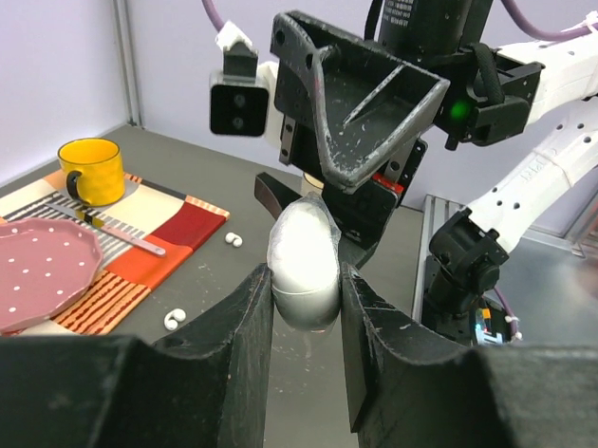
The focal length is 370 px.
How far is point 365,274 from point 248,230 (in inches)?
8.24

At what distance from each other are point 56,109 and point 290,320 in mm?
826

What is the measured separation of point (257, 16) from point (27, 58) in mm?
410

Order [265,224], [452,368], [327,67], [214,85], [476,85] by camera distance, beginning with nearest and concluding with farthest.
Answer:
1. [452,368]
2. [327,67]
3. [214,85]
4. [476,85]
5. [265,224]

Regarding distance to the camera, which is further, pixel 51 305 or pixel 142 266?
pixel 142 266

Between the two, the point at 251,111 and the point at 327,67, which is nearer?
the point at 327,67

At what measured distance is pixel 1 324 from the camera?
423 mm

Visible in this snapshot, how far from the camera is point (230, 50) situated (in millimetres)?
253

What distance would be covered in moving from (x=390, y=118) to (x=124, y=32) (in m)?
0.84

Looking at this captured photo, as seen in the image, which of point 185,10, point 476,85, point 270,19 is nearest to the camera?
point 476,85

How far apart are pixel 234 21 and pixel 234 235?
43.4 cm

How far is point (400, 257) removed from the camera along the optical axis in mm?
632

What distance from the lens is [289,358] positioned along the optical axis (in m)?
0.06

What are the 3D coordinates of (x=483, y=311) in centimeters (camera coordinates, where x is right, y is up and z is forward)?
(28.3, -13.5, 55.9)

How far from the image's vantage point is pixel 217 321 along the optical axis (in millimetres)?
85

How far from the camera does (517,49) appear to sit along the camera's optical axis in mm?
314

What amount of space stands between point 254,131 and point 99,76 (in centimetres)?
69.5

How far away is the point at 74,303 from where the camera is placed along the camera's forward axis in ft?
1.54

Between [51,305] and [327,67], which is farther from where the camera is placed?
[51,305]

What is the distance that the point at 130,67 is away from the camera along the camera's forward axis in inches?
33.29

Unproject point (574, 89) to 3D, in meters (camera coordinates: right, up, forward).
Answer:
(0.252, 0.123, 0.332)

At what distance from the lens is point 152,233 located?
58.8cm

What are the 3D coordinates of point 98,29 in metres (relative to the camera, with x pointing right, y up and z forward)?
(-0.411, 0.397, 0.759)
